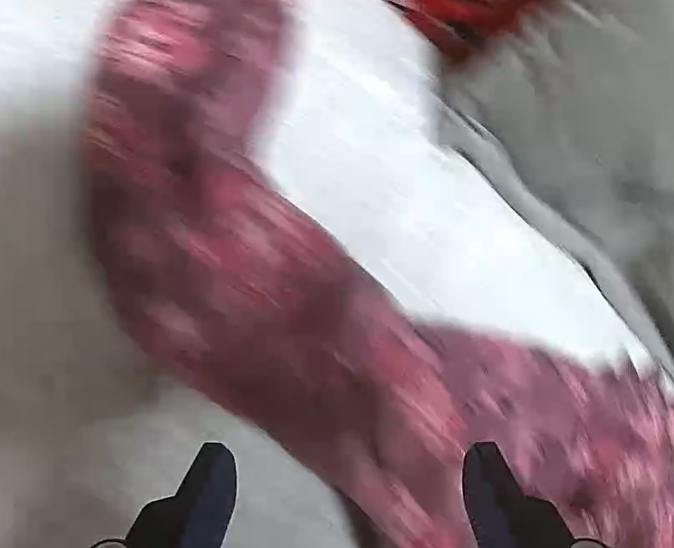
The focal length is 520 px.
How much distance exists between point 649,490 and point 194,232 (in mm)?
336

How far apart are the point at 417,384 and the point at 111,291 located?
0.110 metres

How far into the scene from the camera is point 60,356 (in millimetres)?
157

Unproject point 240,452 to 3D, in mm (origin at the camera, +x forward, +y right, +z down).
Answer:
(178, -36, 64)

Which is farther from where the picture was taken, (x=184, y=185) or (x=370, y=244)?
(x=370, y=244)

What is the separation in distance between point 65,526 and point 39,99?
0.172 m

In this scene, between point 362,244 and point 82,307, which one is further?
point 362,244

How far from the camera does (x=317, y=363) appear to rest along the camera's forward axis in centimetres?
15.8

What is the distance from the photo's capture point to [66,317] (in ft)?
0.537

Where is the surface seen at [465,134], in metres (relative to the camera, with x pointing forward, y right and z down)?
(0.330, 0.085, -0.095)

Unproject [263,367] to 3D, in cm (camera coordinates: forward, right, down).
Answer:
(15.8, -2.3, 2.9)

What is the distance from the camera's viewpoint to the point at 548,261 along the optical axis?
1.145 feet

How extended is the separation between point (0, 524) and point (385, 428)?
0.429 ft

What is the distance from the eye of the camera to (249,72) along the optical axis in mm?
205

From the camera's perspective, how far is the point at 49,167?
0.181m

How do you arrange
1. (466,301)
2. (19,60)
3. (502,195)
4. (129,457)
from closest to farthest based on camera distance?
(129,457)
(19,60)
(466,301)
(502,195)

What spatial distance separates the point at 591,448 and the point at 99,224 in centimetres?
28.1

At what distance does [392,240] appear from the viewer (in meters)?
0.267

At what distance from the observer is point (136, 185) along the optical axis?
6.73 inches

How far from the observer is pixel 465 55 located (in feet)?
1.416

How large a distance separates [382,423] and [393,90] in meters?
0.246

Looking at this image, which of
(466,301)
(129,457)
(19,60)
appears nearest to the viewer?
(129,457)
